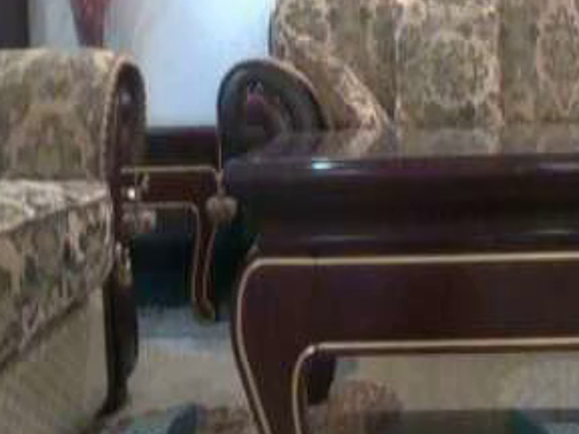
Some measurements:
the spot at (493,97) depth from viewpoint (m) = 2.38
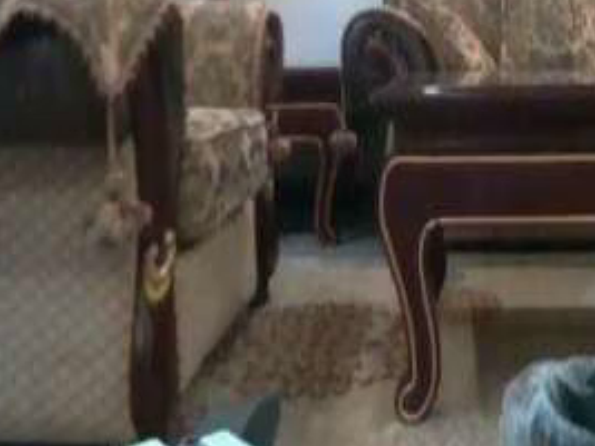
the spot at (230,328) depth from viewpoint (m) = 1.97
